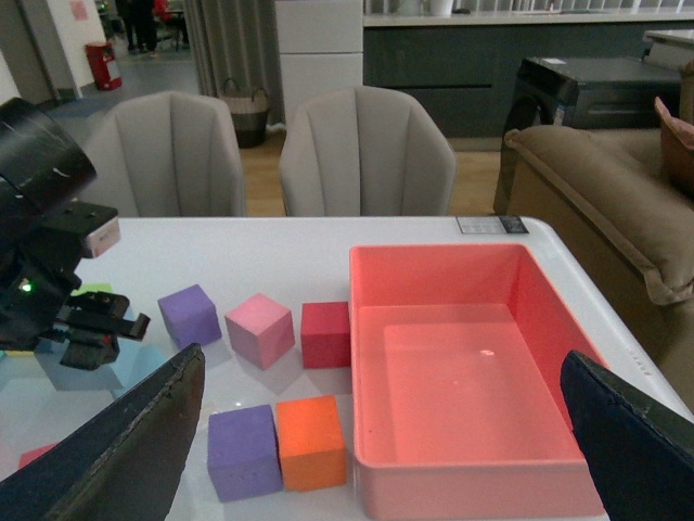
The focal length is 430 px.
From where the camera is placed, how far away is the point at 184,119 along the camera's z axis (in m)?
1.181

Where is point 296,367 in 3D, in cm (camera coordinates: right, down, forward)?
(-6.6, 13.2, 56.0)

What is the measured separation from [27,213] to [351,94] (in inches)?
37.61

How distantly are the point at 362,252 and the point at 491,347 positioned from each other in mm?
218

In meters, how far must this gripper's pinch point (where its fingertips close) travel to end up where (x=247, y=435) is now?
0.344

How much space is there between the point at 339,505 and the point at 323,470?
1.54 inches

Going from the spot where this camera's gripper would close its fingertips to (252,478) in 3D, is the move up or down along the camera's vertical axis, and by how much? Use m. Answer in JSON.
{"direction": "down", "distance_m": 0.173}

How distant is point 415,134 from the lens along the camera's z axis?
1.085m

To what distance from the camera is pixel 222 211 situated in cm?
119.0

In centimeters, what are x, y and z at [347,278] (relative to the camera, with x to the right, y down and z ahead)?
(0.0, 2.1, 72.8)

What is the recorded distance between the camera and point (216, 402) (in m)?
0.516

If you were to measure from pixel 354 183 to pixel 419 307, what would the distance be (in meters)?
0.577

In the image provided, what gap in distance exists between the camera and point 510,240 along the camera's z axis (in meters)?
0.838

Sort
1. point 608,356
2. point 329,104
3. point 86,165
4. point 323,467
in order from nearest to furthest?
point 86,165
point 323,467
point 608,356
point 329,104

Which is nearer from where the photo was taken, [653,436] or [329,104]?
[653,436]

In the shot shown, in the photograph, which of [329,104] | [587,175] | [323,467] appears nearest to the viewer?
[323,467]

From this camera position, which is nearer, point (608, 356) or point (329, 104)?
point (608, 356)

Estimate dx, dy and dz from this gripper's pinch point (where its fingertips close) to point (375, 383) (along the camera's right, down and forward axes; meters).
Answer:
(0.027, 0.122, 0.429)

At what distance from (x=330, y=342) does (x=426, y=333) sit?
0.150 metres

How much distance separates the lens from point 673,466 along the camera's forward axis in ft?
0.228

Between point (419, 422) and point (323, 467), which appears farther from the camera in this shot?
point (419, 422)

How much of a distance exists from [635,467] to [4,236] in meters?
0.299

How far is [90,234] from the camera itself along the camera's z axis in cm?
29.8

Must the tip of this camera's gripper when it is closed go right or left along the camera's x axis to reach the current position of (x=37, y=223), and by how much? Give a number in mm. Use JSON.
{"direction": "left", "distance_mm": 191}

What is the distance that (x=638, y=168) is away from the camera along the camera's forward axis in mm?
1259

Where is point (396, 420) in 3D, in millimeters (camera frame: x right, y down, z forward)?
(55, 174, 485)

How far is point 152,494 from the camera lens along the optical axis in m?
0.079
